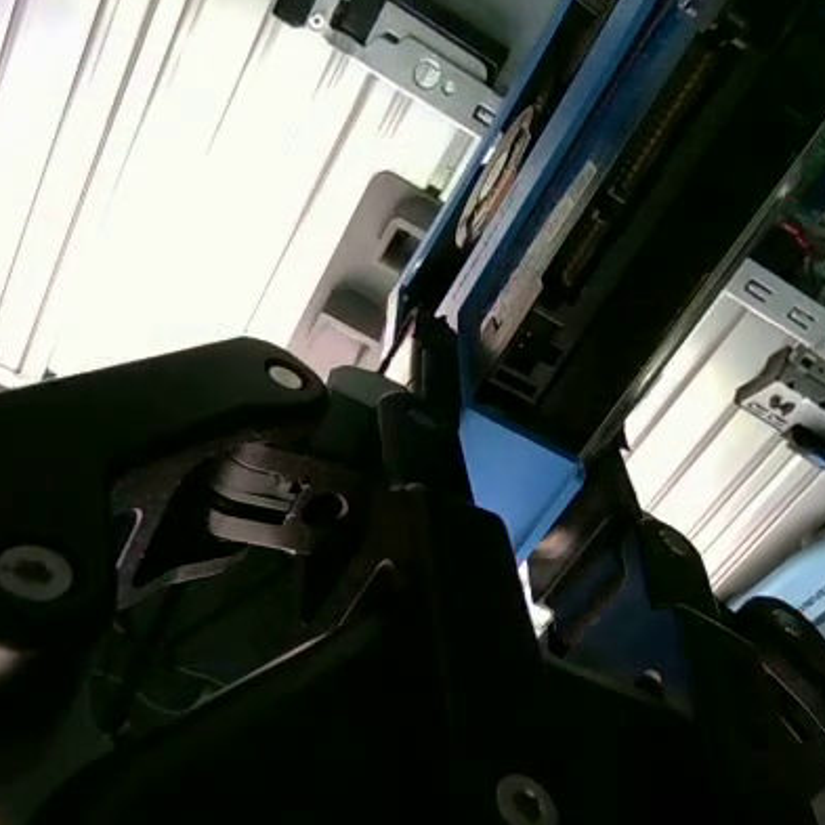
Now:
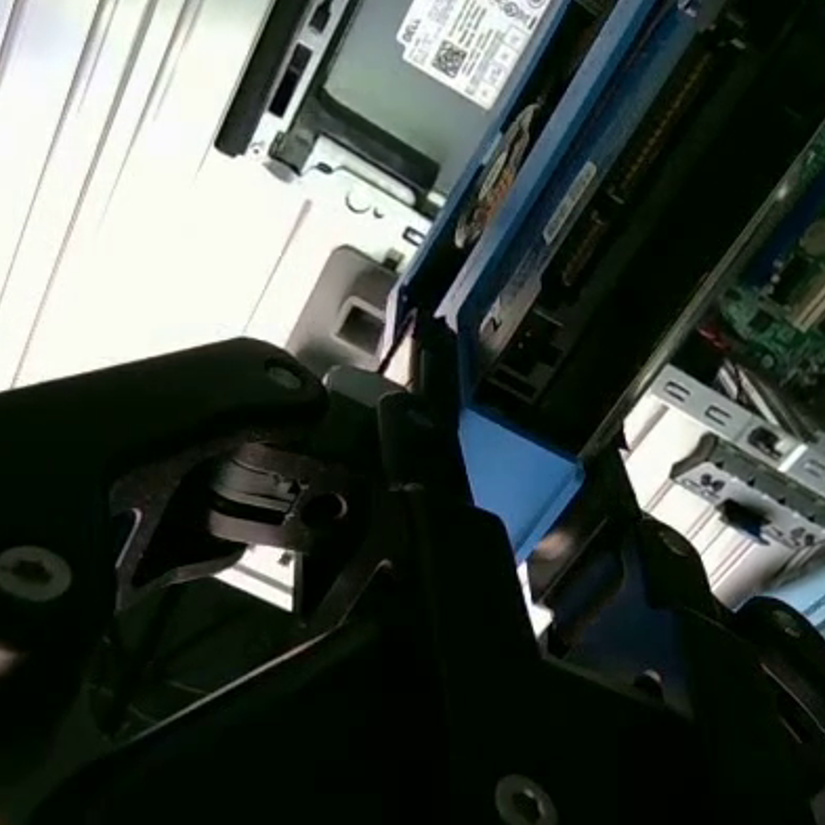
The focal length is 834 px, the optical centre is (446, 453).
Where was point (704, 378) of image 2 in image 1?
[787, 276]
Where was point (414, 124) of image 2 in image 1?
out of view
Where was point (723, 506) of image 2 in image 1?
[790, 432]
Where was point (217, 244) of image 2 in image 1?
[252, 170]
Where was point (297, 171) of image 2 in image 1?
[360, 41]
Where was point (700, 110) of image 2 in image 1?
moved
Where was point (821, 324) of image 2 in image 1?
out of view
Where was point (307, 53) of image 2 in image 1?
out of view
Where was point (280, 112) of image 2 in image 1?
out of view
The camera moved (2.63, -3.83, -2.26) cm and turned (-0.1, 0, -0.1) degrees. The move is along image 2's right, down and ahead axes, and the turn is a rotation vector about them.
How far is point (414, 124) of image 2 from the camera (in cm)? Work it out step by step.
Same point in image 1: out of view, so can't triangulate
Depth by eye ≈ 31.5 cm
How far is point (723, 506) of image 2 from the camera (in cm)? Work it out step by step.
Same point in image 1: (790, 432)
Lens distortion: small
Corrected for the turn = (790, 432) rotated by (0.1, 0, 0.1) degrees = (790, 431)
Shift in y = 431 − 506 = -75 px
Pixels from centre = 431 − 453 = -22 px
Depth = (focal length × move down − pixels from centre × move ahead) / shift = (834 × (-3.83) − (-22) × (-2.26)) / (-75) = (-3194.22 − 49.72) / (-75) = -3243.94 / (-75) = 43.3 cm
